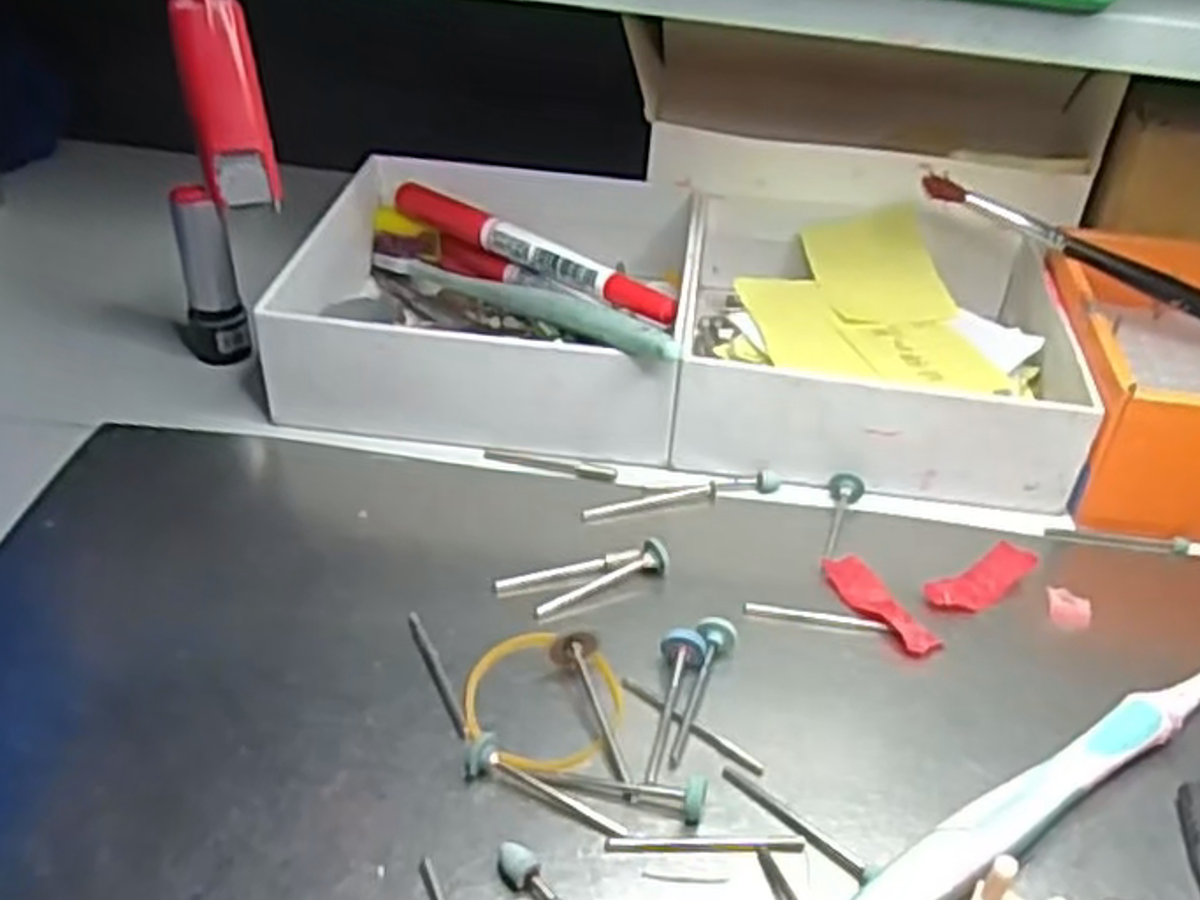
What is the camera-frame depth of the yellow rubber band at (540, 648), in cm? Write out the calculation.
Edges: (462, 702), (624, 702)
Real size parallel to the image plane ≈ 4.0 cm
Apparent size = 624 - 462 = 162 px
Focal length ≈ 1110 px
Distance = focal length × real size / apparent size = 1110 × 4.0 / 162 = 27.4 cm
